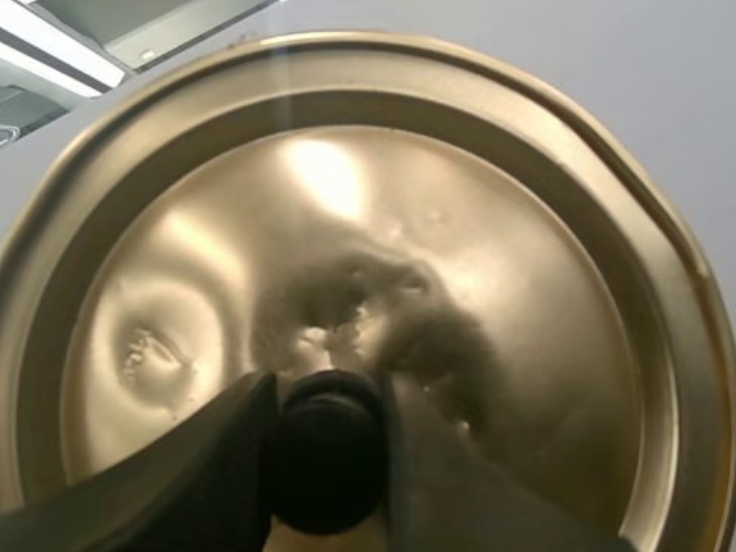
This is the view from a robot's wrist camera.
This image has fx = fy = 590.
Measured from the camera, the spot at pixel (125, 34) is 291cm away.
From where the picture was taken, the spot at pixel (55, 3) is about 236cm away.
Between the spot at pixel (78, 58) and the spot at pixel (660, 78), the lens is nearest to the spot at pixel (660, 78).
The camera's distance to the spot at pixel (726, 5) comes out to 32cm.
